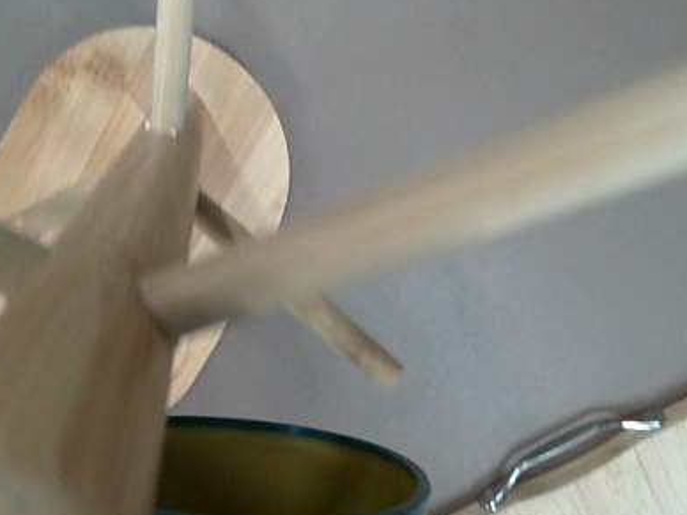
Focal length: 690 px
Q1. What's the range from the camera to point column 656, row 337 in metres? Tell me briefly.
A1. I'd estimate 0.407 m.

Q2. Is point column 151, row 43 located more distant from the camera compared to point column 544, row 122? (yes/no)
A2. no

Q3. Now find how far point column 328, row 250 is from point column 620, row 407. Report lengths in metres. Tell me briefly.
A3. About 0.390 m.

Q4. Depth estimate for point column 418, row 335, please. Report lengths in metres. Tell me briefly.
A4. 0.382 m from the camera.

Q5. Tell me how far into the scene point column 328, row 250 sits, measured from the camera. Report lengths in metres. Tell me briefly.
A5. About 0.079 m.

